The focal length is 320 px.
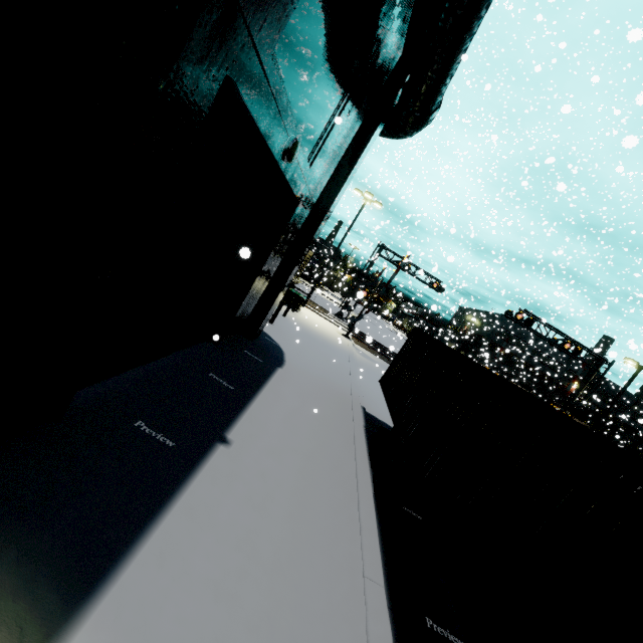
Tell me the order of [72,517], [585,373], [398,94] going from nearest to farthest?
[72,517], [398,94], [585,373]

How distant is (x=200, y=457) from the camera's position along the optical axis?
186 inches

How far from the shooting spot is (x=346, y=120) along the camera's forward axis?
322 inches

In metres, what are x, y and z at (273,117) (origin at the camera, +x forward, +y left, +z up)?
(4.70, 0.70, 2.99)

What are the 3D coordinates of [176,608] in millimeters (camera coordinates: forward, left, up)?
(2900, 1310, -2588)

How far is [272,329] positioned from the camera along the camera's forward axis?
14023mm

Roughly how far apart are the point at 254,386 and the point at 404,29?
32.7ft

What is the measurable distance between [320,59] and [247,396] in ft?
21.4

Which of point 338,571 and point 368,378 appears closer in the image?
point 338,571

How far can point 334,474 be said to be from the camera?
633cm

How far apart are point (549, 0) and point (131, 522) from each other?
8.77 m

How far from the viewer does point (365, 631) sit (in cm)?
372

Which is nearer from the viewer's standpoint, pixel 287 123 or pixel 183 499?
pixel 183 499

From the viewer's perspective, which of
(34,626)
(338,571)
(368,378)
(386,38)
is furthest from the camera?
(368,378)

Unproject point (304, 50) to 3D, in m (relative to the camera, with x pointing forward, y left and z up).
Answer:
(4.70, 0.24, 3.96)

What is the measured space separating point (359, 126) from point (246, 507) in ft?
33.9

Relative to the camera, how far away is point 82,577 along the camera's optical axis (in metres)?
2.72

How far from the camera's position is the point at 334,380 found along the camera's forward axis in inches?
480

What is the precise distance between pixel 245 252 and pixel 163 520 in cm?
366

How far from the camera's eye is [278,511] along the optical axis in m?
4.63

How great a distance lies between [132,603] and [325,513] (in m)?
2.99

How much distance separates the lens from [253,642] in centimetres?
299

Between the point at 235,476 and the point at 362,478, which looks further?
the point at 362,478
